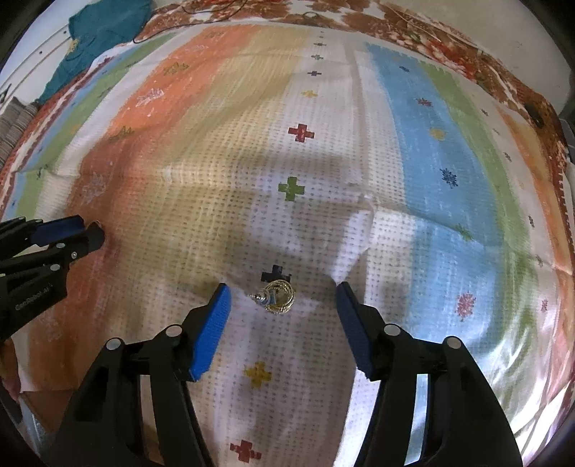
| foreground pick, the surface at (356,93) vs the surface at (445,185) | surface at (445,185) |
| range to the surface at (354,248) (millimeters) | 128 |
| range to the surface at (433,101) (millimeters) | 210 |
